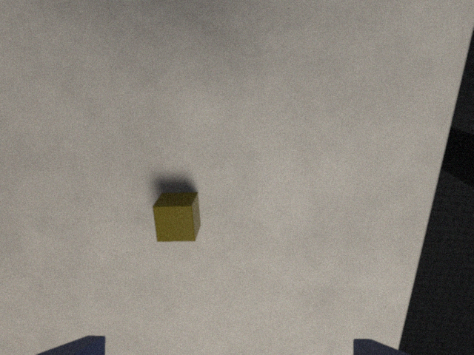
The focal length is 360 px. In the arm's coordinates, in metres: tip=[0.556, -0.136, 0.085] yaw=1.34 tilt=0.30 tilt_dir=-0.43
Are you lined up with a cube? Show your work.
Cube: pixel (177, 217)
Where the gripper would land: (245, 187)
Offset right in the picture ≈ -0.051 m
Offset up in the picture ≈ -0.015 m
Picture right, in the arm's axes = (cos(yaw), sin(yaw)) = (cos(1.34), sin(1.34)) = (0.229, 0.973)
Picture up, in the arm's axes = (-sin(yaw), cos(yaw)) = (-0.973, 0.229)
Move = offset right × picture right + offset up × picture up = -0.051 × (0.229, 0.973) + (-0.015) × (-0.973, 0.229) = (0.003, -0.053) m
Target = tip + move = (0.556, -0.136) + (0.003, -0.053) = (0.559, -0.189) m
Length of the move = √(0.003² + (-0.053)²) = 0.053 m
Lined up (within 0.02 m)? 0.053 ≥ 0.02, so no
